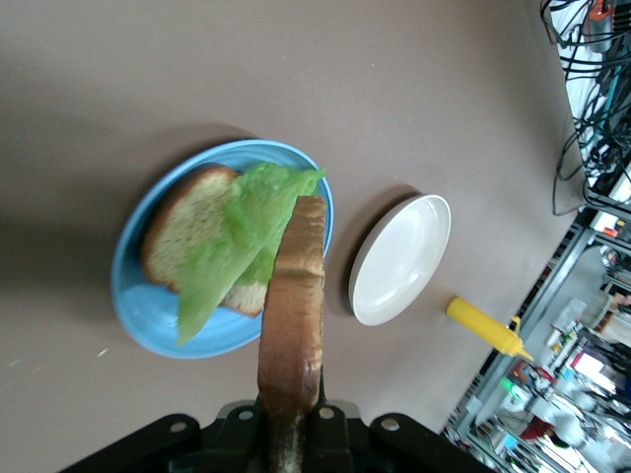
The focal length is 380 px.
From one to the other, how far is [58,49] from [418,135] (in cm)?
35.5

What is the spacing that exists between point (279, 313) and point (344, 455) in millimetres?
43

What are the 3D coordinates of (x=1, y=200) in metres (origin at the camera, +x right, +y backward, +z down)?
(-0.177, -0.212, -0.022)

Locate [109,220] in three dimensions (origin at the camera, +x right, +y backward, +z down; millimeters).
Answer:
(-141, -257, -14)

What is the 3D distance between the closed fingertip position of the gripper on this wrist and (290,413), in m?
0.054

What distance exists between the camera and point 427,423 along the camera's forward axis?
1228 millimetres

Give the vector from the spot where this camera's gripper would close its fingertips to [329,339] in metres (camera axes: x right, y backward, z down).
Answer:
(0.026, -0.367, 0.075)

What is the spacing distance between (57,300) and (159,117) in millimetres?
142

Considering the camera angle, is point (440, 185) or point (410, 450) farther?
point (440, 185)

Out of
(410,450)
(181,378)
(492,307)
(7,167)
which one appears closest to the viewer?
(410,450)

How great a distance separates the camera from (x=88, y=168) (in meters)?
0.233

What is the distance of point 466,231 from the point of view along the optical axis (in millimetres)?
679

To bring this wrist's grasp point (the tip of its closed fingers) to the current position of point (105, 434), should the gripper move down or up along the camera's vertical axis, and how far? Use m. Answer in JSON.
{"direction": "down", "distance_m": 0.112}

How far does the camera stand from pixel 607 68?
0.665m

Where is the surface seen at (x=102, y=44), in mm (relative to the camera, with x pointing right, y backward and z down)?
(-120, -210, -109)

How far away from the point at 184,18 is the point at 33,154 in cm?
11.9

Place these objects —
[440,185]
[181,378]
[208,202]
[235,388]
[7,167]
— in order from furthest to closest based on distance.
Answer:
[440,185]
[235,388]
[181,378]
[208,202]
[7,167]

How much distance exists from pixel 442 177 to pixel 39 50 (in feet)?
1.516

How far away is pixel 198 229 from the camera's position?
28.0cm

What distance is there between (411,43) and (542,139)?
0.488m

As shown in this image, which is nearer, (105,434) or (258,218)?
(258,218)

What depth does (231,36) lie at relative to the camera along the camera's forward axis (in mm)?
254

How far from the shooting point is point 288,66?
0.293 metres

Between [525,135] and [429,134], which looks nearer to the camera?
[429,134]

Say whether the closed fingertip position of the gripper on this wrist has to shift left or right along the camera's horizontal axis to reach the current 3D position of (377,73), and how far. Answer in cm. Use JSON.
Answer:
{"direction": "right", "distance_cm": 6.5}

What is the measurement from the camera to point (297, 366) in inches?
4.36

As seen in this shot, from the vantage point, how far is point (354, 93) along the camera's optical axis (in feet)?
1.149
